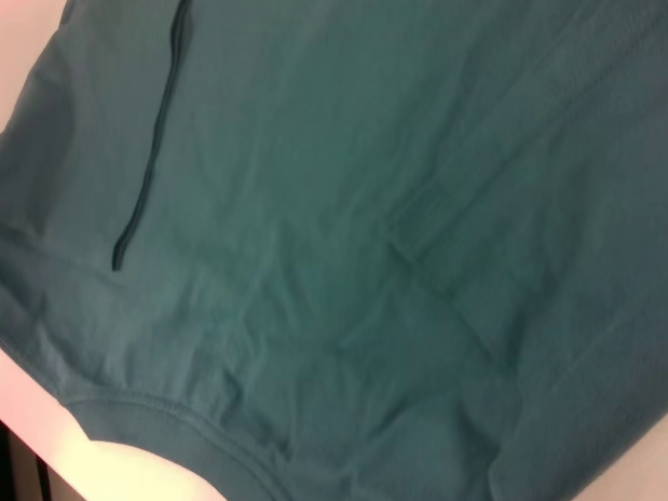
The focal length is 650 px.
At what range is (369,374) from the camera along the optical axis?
339 mm

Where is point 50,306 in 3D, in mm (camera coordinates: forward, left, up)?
(482, 206, -40)

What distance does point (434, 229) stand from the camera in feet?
1.032

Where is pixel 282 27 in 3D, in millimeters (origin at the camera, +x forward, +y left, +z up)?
(368, 29, 125)

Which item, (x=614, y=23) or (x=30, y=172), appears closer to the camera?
(x=614, y=23)

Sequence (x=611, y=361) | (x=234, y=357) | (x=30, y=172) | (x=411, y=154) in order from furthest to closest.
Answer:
(x=30, y=172)
(x=234, y=357)
(x=411, y=154)
(x=611, y=361)

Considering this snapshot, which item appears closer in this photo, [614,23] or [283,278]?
[614,23]

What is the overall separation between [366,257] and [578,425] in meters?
0.126

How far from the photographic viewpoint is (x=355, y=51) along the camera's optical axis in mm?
343

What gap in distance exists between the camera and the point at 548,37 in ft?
0.961

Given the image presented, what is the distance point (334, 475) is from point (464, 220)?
152 millimetres

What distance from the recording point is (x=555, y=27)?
0.291 meters

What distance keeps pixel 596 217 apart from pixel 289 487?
0.703 ft

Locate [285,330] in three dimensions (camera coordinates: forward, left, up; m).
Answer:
(0.359, 0.027, -0.044)

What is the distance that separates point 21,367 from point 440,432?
1.050 ft

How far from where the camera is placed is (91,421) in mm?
441

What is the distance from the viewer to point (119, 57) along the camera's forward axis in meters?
0.443

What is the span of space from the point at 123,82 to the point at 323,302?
0.212m

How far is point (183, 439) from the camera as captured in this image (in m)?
0.401

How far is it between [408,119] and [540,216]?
0.264ft

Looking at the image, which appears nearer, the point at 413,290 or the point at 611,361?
the point at 611,361

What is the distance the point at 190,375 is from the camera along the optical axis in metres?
0.402

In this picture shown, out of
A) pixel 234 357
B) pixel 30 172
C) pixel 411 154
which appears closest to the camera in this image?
pixel 411 154
